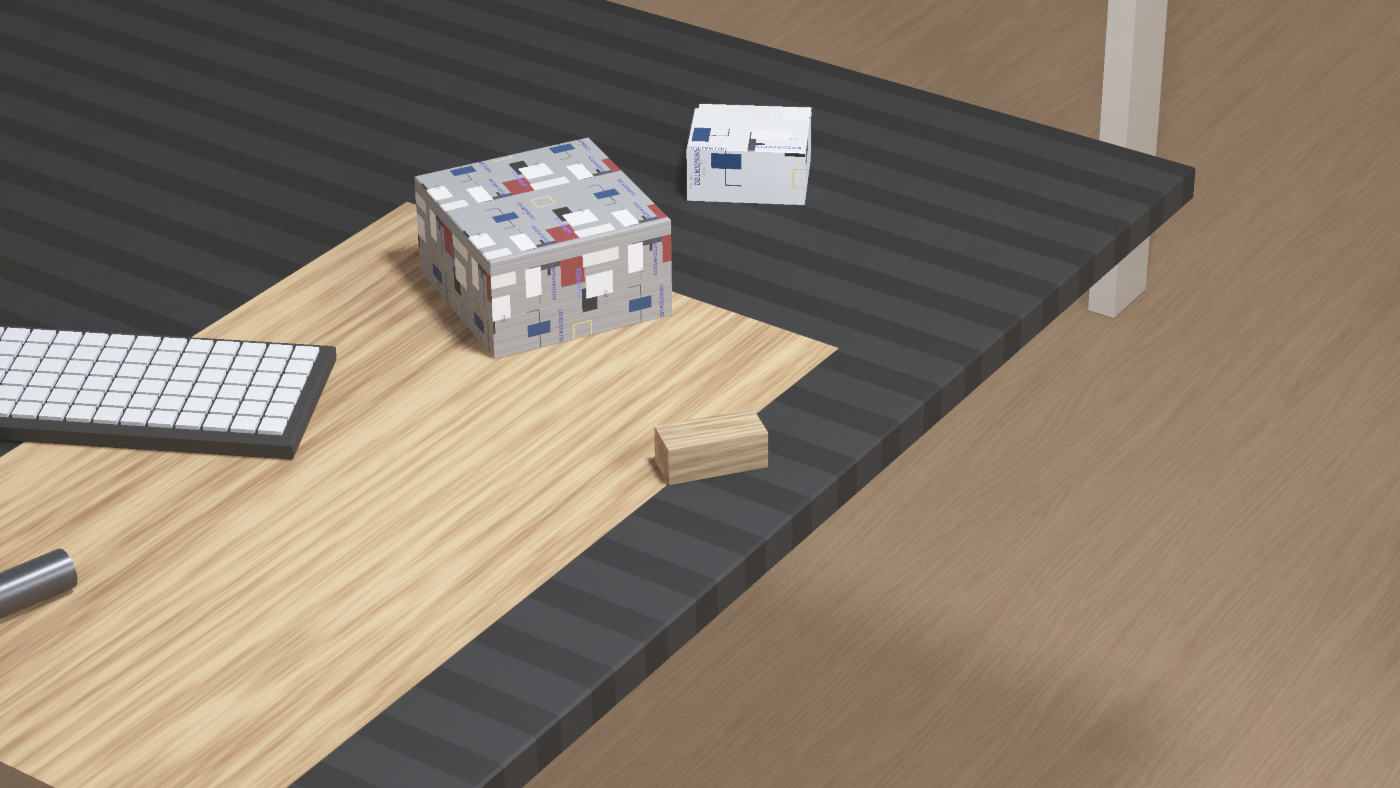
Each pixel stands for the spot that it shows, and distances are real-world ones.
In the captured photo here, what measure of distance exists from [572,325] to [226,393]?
9.95 inches

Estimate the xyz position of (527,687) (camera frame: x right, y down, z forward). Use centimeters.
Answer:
(-10.4, 17.7, 196.5)

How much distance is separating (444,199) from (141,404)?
272 millimetres

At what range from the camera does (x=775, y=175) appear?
8.104ft

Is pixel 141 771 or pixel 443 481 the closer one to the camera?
pixel 141 771

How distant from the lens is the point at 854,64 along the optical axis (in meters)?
4.660

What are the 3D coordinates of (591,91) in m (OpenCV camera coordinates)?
(-0.088, -0.247, 2.650)

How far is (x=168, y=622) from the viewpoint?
79.67 inches

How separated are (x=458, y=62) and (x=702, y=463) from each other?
665 millimetres

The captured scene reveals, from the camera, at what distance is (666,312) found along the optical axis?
2.338 metres

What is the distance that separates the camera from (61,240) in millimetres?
2443

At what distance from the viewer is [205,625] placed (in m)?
2.021

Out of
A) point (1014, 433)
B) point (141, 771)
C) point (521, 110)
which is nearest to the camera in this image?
point (141, 771)

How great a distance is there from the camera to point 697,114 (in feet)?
8.244

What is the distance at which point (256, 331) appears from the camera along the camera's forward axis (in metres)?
2.326

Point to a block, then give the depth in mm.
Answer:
(711, 446), 2147 mm

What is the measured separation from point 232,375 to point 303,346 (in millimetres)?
59

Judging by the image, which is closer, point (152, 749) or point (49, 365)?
point (152, 749)
